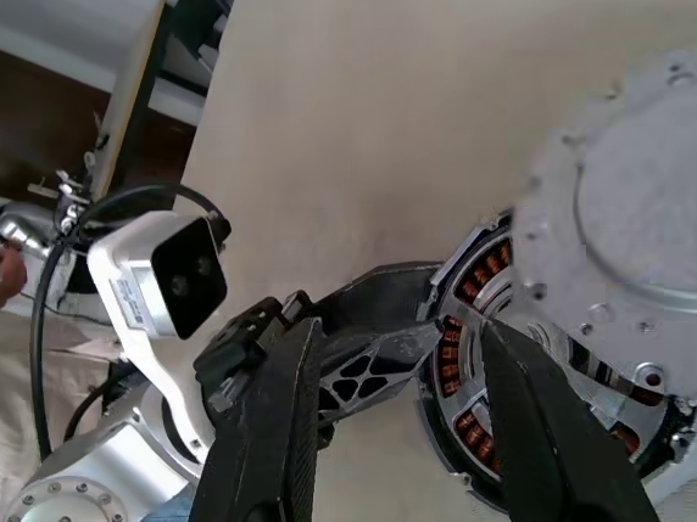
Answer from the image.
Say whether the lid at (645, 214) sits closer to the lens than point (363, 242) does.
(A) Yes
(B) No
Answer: A
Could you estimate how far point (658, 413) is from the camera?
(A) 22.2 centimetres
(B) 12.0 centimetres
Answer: B
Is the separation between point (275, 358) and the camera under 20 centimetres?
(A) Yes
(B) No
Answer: A
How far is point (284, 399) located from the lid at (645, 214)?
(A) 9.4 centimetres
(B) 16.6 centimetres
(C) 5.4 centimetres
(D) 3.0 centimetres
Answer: A
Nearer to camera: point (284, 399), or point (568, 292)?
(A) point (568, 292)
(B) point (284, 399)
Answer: B
